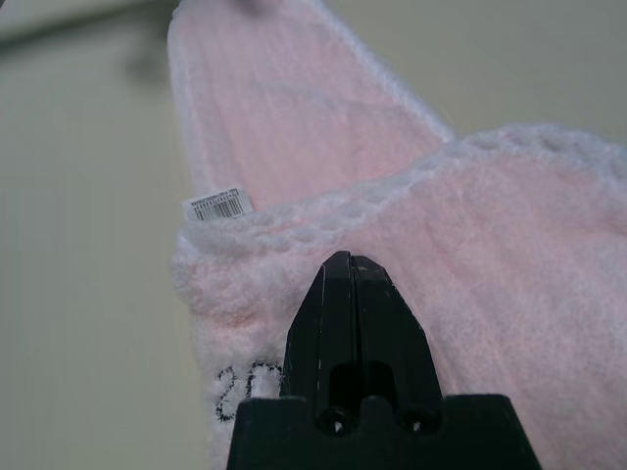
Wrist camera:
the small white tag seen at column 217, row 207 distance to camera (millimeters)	181
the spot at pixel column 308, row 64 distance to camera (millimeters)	250
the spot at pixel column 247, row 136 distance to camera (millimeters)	184
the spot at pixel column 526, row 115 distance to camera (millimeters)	192
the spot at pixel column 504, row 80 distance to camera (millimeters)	213
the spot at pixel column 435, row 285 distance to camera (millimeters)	148
